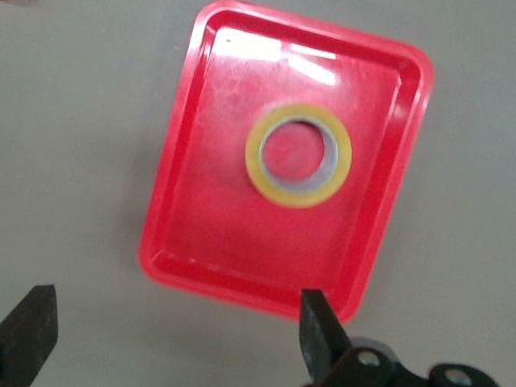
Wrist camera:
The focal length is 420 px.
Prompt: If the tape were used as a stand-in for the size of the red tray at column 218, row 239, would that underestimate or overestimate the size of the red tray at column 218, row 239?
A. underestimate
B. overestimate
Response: A. underestimate

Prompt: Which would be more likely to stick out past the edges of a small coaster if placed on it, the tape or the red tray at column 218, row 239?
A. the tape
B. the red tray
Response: B. the red tray

